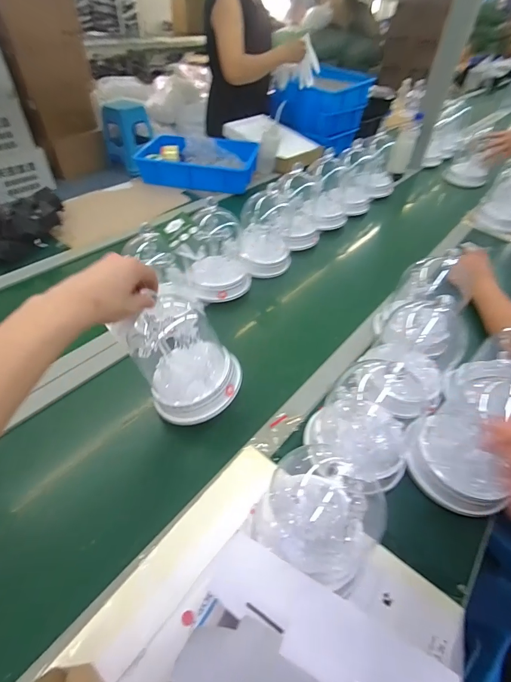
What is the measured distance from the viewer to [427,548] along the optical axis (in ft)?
1.668

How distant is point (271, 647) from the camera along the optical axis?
0.294 metres

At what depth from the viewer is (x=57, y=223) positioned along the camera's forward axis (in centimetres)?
97.6

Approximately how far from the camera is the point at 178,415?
1.770 feet

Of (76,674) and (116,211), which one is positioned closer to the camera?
(76,674)

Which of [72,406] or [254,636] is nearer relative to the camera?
[254,636]

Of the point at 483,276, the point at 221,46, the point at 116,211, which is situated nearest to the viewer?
the point at 483,276

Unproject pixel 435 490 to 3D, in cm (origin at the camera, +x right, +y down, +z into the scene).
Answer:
(26.6, 22.0, 50.2)

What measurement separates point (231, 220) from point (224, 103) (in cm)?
104.5

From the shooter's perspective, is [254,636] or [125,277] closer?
[254,636]

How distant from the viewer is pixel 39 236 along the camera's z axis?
35.26 inches

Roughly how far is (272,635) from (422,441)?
1.110ft

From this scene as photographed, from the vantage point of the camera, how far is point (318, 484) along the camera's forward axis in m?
0.442

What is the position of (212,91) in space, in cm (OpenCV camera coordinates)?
(-18.7, -109.7, 149.2)

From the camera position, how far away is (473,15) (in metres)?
1.102

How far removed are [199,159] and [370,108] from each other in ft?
2.939

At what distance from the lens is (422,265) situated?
66.4cm

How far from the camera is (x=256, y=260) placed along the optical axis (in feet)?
2.906

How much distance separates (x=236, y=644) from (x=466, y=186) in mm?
1707

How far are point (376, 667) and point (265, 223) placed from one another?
77.6 cm

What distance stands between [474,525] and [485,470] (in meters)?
0.084

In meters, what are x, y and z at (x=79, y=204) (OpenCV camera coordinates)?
(-0.558, -0.432, 1.076)

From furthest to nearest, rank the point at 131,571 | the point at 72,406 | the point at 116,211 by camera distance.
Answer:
1. the point at 116,211
2. the point at 72,406
3. the point at 131,571
